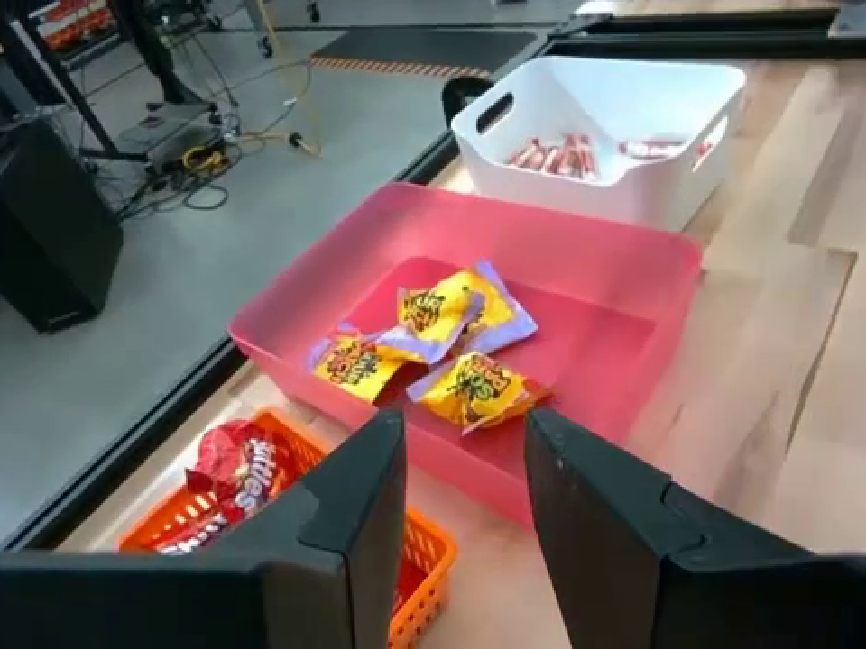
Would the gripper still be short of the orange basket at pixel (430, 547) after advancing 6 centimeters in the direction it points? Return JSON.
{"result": true}
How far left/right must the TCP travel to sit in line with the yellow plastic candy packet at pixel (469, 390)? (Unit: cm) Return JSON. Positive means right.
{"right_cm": 2.2}
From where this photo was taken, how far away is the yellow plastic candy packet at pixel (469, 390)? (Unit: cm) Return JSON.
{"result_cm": 34.1}
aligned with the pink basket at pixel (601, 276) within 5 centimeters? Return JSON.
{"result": false}
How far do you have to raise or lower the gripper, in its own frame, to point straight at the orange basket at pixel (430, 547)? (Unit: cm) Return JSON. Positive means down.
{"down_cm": 13.2}
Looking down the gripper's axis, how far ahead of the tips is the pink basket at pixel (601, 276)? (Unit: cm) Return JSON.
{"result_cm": 28.8}
